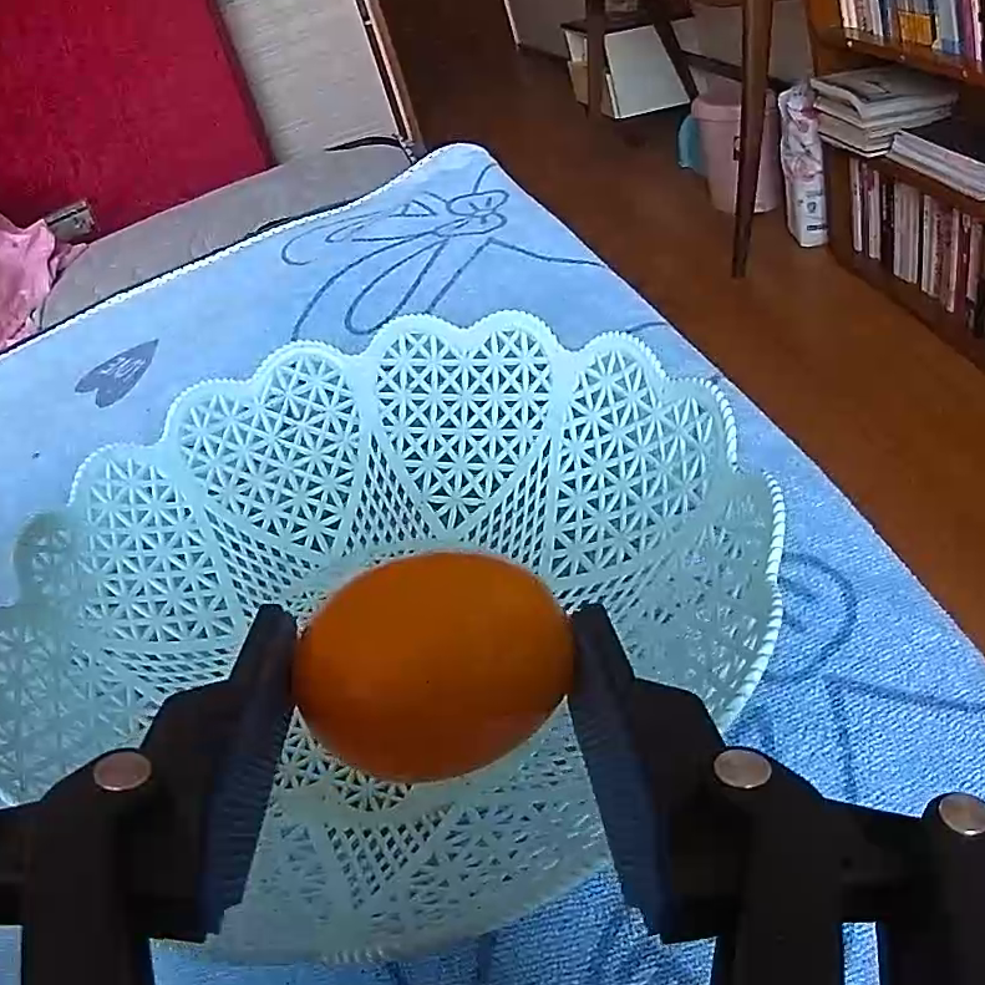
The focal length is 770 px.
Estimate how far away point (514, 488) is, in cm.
25.5
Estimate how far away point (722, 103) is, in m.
1.96
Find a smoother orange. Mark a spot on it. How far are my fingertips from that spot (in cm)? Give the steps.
Where the fingertips would meet: pixel (430, 645), depth: about 12.9 cm
Smoother orange: pixel (436, 660), depth: about 10.5 cm
Forward = object depth - fingertip depth = 10.5 - 12.9 = -2.4 cm
Right of the fingertips: about 0.1 cm
Down from the fingertips: about -0.5 cm
Distance = sqrt(forward^2 + right^2 + down^2) = sqrt((-2.4)^2 + 0.1^2 + (-0.5)^2) = 2.5 cm
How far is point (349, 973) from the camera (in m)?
0.15
